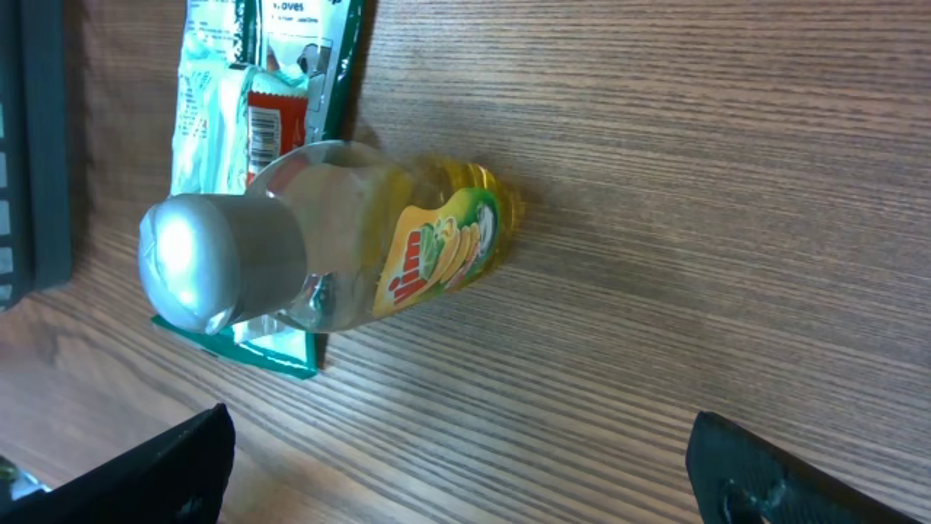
[request] With two side-by-side cameras at this spot, which would have the smaller pixel offset between views: the barcode or the small yellow translucent bottle at (357, 233)?
[reply] The barcode
[request] If they were matching objects, which would take up fewer pixels in this wrist-camera shot, the barcode or the small yellow translucent bottle at (357, 233)?
[reply] The barcode
[request] Does a band rising from the image's bottom edge touch the barcode before it touches the small yellow translucent bottle at (357, 233)?
[reply] No
[request] Which half of the photo, right or left, would you crop off to get rid of the barcode?
[reply] Left
